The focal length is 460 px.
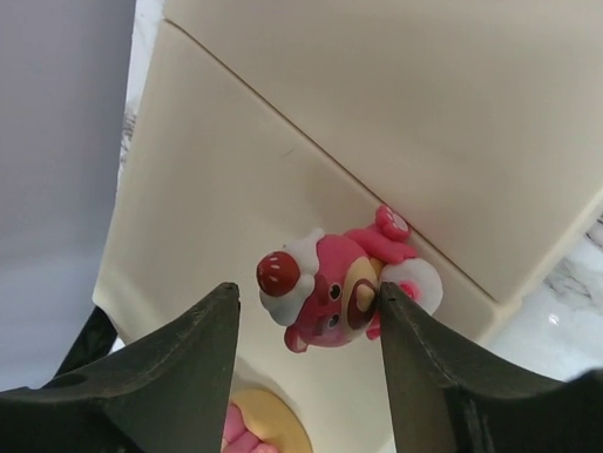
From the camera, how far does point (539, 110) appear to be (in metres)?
0.14

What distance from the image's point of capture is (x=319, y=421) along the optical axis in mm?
217

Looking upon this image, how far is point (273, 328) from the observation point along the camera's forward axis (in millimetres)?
233

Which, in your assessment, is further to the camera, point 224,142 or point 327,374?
point 224,142

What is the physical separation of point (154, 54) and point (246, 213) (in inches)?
4.70

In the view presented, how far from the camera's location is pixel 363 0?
0.17 meters

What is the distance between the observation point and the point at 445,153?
15.9cm

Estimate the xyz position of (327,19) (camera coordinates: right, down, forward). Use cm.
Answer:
(1.1, -8.5, 18.8)

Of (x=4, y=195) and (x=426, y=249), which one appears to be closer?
(x=426, y=249)

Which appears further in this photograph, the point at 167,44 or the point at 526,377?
the point at 167,44

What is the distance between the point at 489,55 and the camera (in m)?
0.14

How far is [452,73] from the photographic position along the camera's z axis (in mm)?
154

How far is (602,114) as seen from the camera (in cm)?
12.4

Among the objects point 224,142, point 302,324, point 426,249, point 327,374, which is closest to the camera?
point 302,324

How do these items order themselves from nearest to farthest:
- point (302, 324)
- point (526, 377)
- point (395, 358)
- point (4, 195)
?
point (526, 377) → point (395, 358) → point (302, 324) → point (4, 195)

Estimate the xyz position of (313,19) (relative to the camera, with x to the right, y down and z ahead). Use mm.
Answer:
(5, -87, 193)

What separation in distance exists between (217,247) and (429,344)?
183 mm

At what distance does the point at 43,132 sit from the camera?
36.2 centimetres

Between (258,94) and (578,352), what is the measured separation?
174 mm

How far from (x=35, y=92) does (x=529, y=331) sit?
1.175 feet

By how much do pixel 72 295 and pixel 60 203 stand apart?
0.331 feet

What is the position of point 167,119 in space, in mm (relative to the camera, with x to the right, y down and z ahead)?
(-79, -63, 277)

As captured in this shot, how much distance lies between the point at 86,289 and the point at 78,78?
7.99 inches
